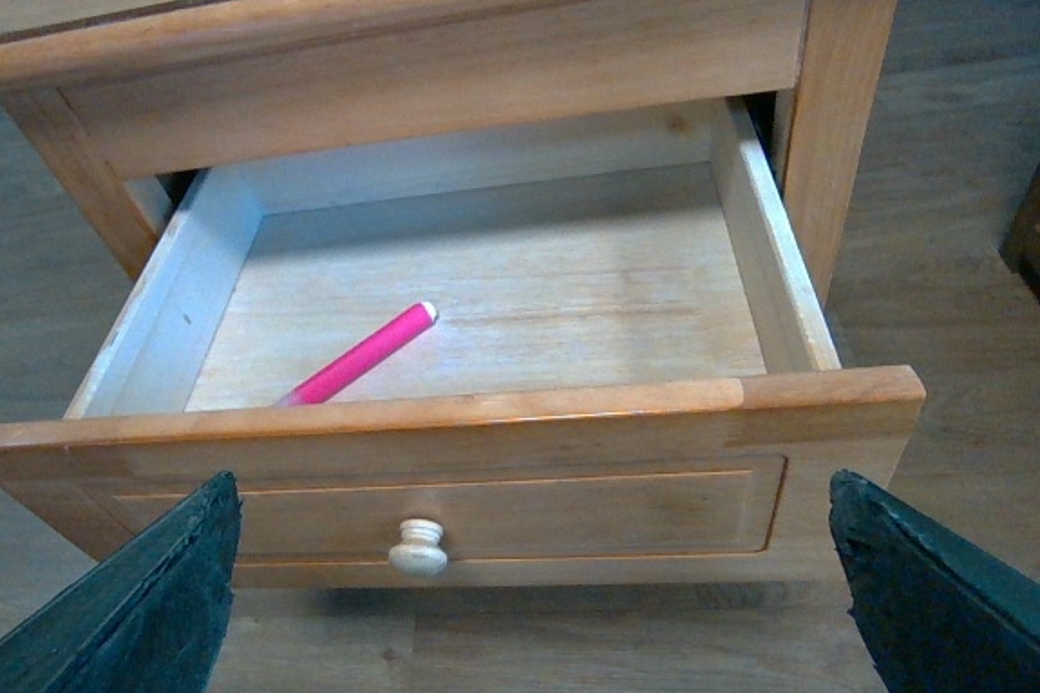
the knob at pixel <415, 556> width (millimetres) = 20
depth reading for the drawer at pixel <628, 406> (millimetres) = 245
